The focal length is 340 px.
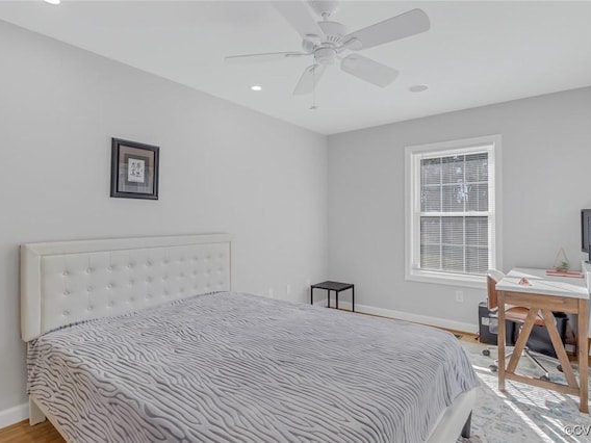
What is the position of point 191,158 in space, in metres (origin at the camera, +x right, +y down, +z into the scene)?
(-0.99, -0.60, 3.24)

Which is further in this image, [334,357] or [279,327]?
[279,327]

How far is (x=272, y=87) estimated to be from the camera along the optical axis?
3.18m

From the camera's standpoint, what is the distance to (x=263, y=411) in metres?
1.28

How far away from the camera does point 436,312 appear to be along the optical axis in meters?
4.09

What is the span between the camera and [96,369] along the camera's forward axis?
64.3 inches

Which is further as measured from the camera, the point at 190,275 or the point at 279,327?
the point at 190,275

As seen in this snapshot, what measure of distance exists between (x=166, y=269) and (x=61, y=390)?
1.22 meters

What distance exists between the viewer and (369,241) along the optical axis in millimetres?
4617

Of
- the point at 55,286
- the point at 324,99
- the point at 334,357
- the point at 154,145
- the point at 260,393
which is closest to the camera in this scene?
the point at 260,393

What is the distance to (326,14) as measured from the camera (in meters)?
1.83

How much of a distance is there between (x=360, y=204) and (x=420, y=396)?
3.37 m

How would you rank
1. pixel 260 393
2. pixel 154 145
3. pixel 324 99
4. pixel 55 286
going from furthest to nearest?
pixel 324 99 > pixel 154 145 > pixel 55 286 > pixel 260 393

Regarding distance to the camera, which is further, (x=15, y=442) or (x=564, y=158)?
(x=564, y=158)

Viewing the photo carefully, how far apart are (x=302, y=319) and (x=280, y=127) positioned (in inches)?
104

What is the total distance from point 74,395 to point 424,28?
2484mm

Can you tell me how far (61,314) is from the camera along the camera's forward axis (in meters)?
2.27

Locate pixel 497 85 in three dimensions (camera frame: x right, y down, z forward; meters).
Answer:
(1.89, -1.27, 3.17)

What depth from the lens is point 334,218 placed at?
5000mm

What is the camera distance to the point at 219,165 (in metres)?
3.50

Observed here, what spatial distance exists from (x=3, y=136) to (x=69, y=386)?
1.58 metres

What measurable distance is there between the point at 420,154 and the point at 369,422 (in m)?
3.63

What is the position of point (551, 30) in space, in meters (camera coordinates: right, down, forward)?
(1.69, -1.26, 2.24)
